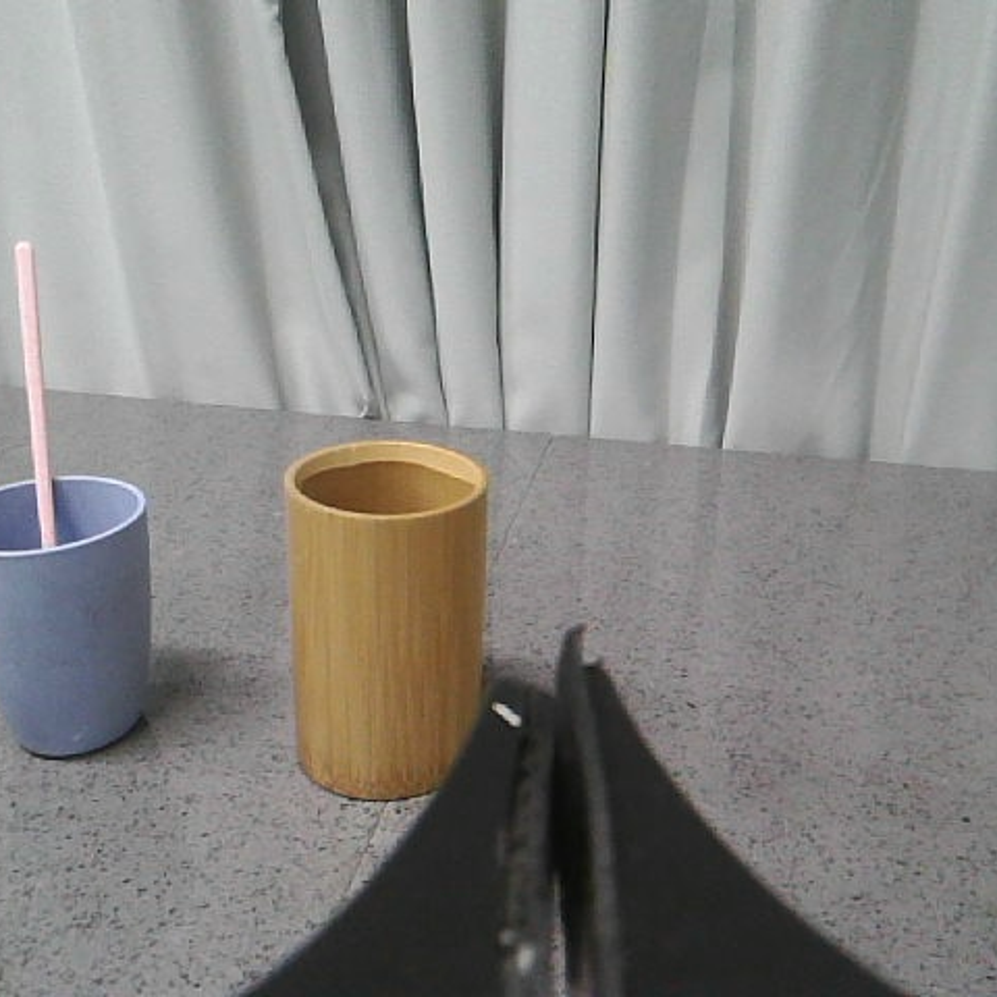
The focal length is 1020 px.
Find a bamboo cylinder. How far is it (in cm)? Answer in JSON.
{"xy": [360, 582], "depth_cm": 38.6}
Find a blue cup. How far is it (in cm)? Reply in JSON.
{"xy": [55, 613], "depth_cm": 40.9}
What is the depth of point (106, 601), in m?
0.422
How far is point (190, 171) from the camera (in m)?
0.807
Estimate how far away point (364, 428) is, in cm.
84.3
